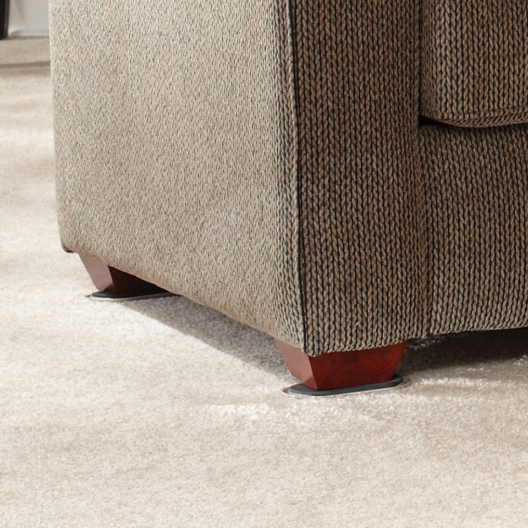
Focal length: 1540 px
Q1. Say the depth of the furniture coaster at (347, 390). (Unit: centimetres) Just the number.
A1. 245

